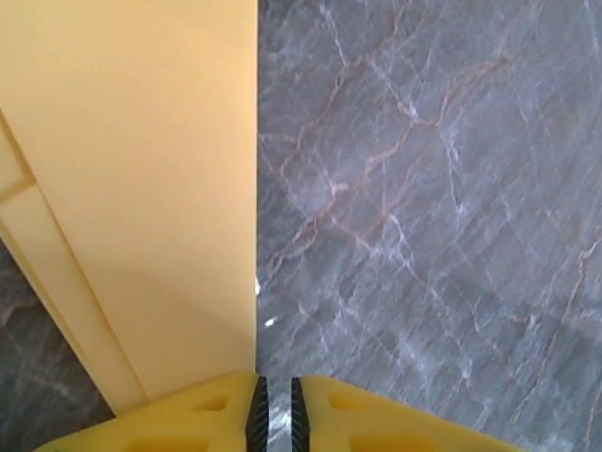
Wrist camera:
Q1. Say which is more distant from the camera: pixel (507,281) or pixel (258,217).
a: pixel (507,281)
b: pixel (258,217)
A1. a

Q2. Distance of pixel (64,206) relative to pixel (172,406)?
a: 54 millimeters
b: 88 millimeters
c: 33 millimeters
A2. c

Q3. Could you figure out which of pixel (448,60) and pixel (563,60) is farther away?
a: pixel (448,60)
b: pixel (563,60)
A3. b

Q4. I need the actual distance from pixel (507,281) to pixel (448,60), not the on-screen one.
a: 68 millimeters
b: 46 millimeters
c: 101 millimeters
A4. a

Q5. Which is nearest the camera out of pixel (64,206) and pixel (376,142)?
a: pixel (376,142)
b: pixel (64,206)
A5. b

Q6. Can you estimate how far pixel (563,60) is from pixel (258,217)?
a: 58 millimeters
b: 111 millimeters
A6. b

